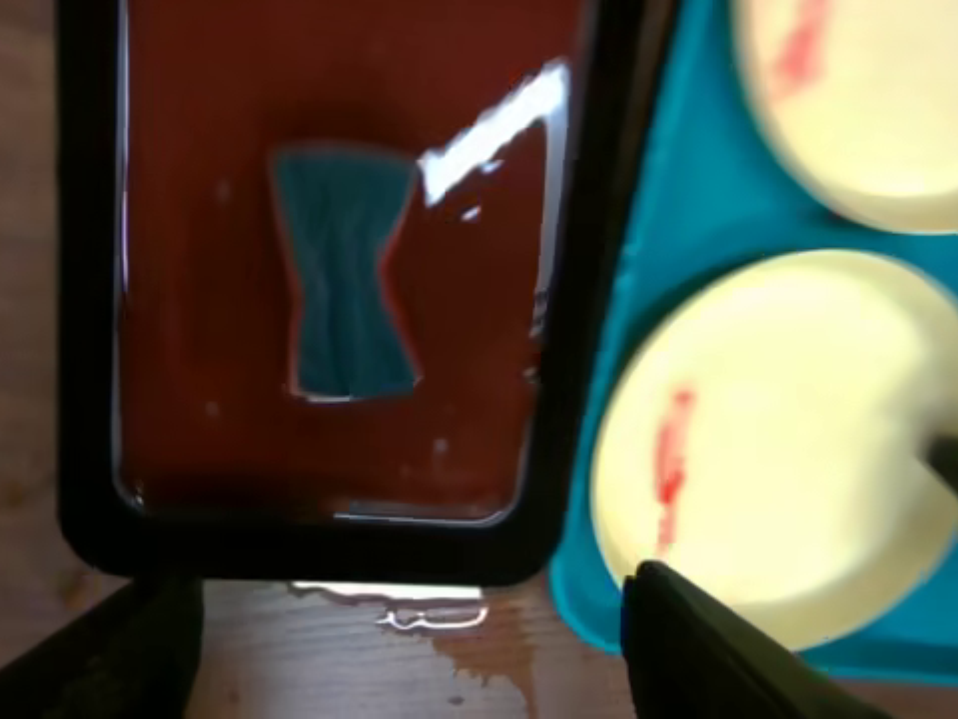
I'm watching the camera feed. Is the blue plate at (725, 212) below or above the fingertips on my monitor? Above.
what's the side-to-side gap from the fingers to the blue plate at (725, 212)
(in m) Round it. 0.13 meters right.
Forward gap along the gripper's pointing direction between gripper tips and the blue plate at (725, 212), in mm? 199 millimeters.
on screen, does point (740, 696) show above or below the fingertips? Below.
